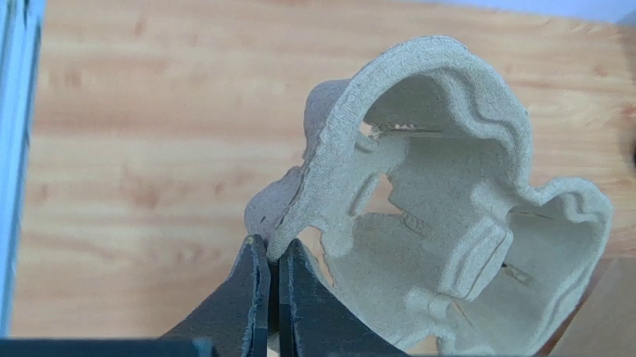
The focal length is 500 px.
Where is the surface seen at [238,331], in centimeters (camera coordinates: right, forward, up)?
(-1.3, 7.9, -2.5)

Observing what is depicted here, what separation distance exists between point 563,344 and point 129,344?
0.59 meters

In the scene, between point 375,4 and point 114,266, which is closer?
point 114,266

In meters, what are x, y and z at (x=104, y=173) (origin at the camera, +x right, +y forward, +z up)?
(-0.203, 0.454, 0.005)

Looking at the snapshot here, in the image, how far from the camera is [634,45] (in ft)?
2.48

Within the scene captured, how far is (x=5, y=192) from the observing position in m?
0.43

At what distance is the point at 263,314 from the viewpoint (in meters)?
0.09

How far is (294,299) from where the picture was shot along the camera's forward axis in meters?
0.10

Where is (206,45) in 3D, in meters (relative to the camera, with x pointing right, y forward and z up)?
(-0.124, 0.539, 0.146)

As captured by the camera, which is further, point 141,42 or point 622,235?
point 622,235

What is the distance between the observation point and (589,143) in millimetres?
656

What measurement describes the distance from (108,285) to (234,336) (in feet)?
1.28

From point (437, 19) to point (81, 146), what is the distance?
46.5 centimetres

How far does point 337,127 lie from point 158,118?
1.344ft

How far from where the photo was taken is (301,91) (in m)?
0.55

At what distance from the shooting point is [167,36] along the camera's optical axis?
52.9 centimetres

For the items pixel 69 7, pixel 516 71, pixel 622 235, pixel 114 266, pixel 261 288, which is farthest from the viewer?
pixel 516 71

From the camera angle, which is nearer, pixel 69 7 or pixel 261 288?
pixel 261 288

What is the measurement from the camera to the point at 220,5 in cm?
56.5

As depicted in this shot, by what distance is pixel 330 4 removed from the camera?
613 millimetres

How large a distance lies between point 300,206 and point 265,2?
20.24 inches

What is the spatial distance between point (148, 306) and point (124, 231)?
73 mm

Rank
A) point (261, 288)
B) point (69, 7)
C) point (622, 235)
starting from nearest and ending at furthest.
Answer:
point (261, 288) < point (69, 7) < point (622, 235)
